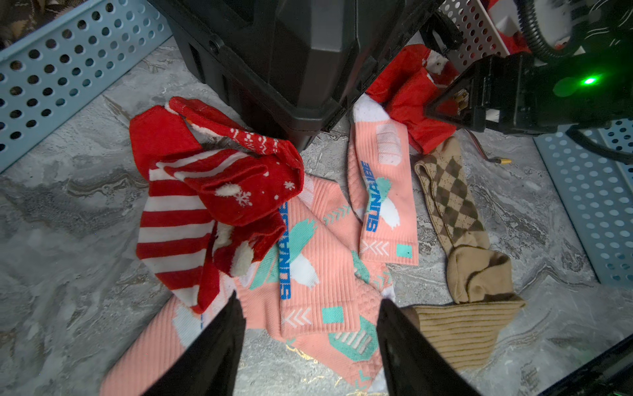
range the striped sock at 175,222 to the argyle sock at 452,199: 36.1 cm
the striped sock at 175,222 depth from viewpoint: 22.6 cm
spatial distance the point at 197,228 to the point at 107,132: 15.0 cm
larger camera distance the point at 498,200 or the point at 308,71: The point at 498,200
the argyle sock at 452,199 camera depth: 32.4 cm
